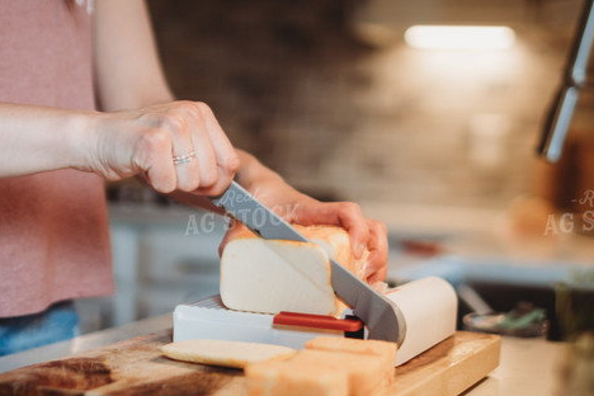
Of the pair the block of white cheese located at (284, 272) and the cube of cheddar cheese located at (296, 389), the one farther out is the block of white cheese.
